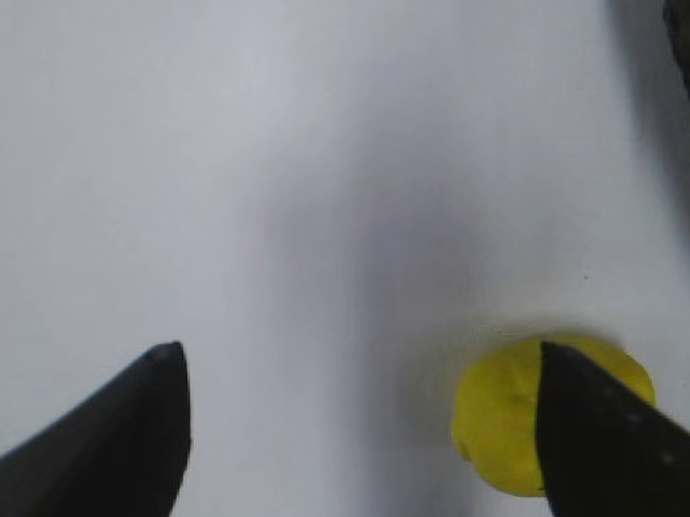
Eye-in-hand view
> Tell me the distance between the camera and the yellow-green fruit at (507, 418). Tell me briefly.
Somewhere near 0.266 m.
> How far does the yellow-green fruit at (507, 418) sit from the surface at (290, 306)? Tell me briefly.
About 0.112 m, straight-line.
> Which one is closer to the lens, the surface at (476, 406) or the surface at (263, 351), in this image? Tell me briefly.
The surface at (476, 406) is in front.
